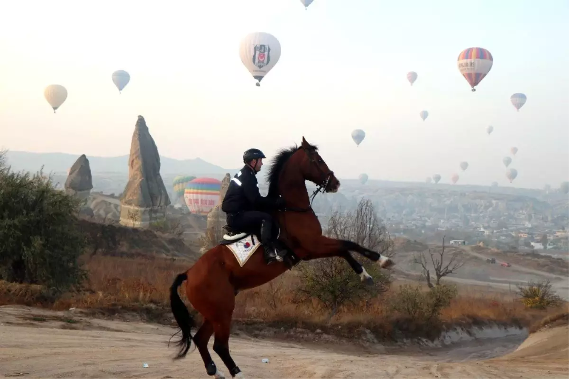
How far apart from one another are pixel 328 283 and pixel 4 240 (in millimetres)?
12147

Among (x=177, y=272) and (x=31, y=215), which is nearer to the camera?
(x=31, y=215)

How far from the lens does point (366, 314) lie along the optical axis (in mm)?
24359

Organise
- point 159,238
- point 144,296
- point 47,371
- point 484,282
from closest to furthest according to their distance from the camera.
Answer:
point 47,371, point 144,296, point 159,238, point 484,282

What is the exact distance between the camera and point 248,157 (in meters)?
9.51

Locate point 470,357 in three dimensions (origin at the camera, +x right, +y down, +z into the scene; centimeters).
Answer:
(718, 650, 2284)

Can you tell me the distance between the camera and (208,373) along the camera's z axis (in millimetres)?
9359

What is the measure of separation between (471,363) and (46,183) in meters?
17.0

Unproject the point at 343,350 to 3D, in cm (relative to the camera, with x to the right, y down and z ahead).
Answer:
(199, 547, 2008)

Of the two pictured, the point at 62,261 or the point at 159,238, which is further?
the point at 159,238

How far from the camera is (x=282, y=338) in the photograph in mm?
20047

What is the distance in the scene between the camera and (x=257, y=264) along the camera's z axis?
9.07 meters

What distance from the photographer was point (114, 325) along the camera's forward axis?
53.5 ft

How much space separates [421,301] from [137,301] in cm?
1276

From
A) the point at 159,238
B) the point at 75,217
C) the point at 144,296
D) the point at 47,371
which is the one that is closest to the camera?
the point at 47,371

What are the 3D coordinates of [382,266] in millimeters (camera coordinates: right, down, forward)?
(1491, 1164, 8945)

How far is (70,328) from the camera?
15.0 m

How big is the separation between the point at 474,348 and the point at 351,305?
5.47 meters

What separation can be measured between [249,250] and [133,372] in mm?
2832

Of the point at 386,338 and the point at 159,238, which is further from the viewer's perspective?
the point at 159,238

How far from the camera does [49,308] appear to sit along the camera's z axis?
17469 mm

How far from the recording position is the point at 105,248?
168 ft

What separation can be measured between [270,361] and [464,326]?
17.9 metres
